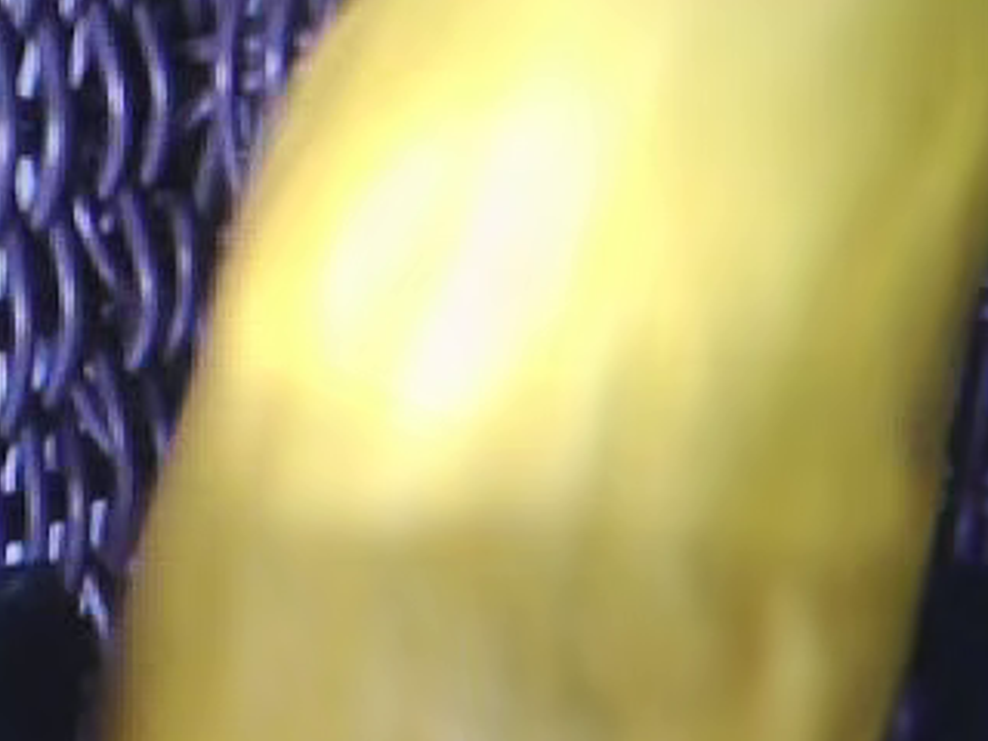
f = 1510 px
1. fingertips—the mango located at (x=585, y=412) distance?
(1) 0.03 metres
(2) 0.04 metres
1
